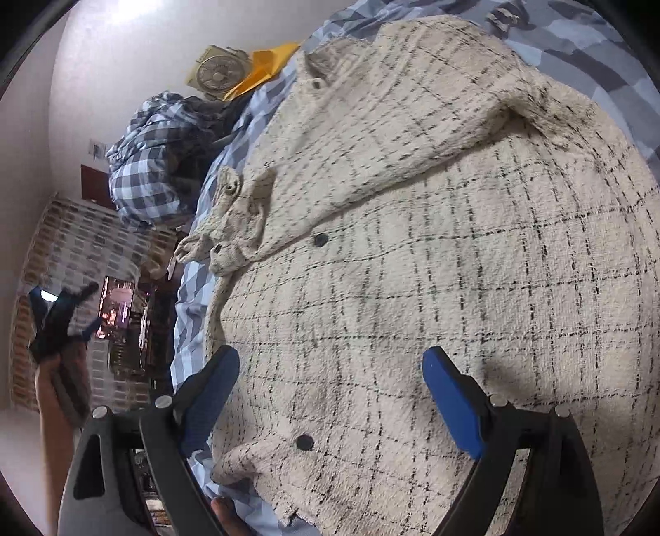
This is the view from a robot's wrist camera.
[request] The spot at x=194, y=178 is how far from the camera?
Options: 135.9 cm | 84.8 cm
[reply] 135.9 cm
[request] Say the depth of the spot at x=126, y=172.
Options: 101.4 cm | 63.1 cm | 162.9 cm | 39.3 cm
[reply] 101.4 cm
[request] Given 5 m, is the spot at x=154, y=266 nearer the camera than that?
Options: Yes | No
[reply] Yes
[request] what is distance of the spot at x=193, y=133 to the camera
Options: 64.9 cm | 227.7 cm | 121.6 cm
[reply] 121.6 cm
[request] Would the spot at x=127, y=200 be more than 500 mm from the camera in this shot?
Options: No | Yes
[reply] Yes
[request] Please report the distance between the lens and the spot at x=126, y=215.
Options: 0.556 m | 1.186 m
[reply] 1.186 m
